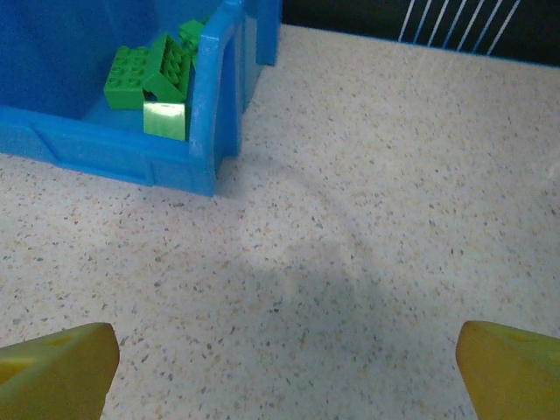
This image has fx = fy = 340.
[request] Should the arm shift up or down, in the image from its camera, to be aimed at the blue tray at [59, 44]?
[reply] up
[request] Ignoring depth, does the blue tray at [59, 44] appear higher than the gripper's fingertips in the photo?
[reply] yes
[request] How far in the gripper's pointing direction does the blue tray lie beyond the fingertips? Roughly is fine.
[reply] 20 centimeters
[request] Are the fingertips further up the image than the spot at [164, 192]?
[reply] no
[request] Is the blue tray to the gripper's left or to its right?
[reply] left
